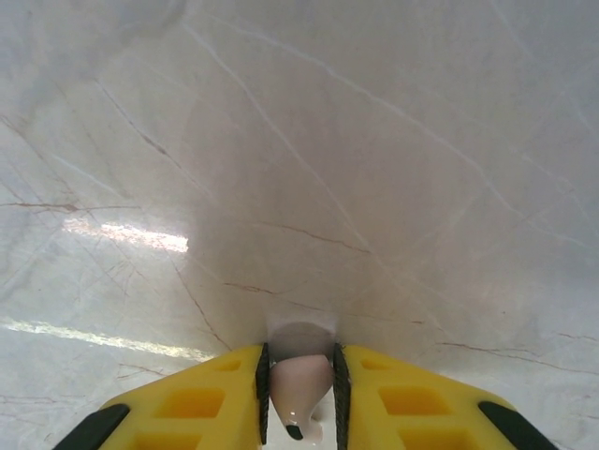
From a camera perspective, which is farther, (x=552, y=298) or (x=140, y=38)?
(x=552, y=298)

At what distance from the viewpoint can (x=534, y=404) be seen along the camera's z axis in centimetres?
9.8

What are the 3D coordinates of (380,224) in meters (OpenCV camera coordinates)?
(0.017, 0.000, 0.075)

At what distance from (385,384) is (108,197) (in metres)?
0.07

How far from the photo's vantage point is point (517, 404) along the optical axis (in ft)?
0.32

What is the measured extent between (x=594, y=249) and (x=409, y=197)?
42 mm

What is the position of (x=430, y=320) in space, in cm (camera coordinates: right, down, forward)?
(3.2, 2.2, 8.6)

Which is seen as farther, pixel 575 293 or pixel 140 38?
pixel 575 293

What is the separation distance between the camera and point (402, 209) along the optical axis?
0.241 feet

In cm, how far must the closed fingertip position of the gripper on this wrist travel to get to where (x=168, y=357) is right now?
3.4

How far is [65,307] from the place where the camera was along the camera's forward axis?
0.09 meters

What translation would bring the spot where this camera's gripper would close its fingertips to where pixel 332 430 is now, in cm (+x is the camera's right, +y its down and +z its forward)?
(0.9, 2.3, 1.2)

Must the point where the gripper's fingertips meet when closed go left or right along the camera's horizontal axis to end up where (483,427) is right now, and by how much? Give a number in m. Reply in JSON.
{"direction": "right", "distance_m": 0.027}

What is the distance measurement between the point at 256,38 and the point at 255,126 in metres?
0.01

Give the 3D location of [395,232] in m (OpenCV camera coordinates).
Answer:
(0.021, 0.001, 0.076)

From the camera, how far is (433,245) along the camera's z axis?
7.7 cm

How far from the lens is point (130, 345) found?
9.1 centimetres

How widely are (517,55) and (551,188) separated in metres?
0.03

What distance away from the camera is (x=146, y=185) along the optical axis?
0.237ft

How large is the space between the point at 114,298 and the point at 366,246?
59 millimetres

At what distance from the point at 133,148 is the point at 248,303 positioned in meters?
0.04

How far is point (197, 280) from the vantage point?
0.270 feet

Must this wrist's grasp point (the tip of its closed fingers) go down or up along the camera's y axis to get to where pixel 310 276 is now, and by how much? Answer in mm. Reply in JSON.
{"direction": "up", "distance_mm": 24}

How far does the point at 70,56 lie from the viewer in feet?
0.20
